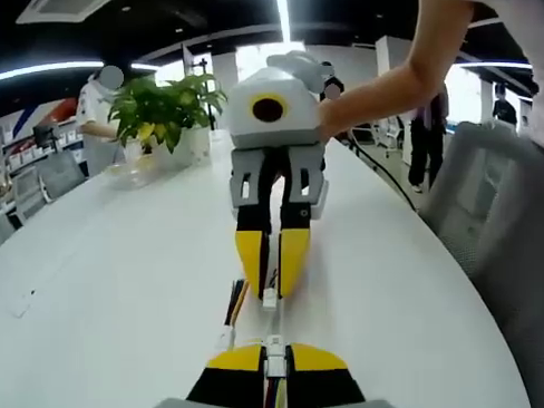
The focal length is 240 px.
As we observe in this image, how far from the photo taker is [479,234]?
0.21 meters

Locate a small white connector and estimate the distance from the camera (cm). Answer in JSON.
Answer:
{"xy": [275, 348], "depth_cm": 10.5}

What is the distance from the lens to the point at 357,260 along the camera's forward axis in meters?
0.24

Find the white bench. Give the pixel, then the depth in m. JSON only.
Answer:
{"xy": [91, 327], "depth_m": 0.163}

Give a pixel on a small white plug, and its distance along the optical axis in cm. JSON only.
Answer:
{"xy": [269, 298], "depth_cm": 14.6}

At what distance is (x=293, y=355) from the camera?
9.1 centimetres

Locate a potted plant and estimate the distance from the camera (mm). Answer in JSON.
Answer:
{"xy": [161, 108], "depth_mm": 579}

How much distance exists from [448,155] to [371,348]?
0.30 metres

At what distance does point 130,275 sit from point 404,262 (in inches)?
12.47

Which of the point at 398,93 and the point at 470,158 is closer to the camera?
the point at 470,158

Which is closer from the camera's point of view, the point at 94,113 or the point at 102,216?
the point at 102,216

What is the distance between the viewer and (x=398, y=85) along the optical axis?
0.918ft

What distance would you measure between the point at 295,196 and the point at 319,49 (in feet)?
19.67

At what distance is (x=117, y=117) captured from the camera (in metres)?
0.58

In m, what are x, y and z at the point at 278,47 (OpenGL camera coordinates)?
(0.112, 3.842, -4.825)

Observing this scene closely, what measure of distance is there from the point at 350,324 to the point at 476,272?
0.619ft

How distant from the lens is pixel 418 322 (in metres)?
0.15

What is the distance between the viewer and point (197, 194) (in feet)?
1.53

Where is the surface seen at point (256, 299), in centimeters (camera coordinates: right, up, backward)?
(-1.4, -8.4, -19.8)

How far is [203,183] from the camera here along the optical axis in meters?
0.53

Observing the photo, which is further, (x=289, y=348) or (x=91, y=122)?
(x=91, y=122)
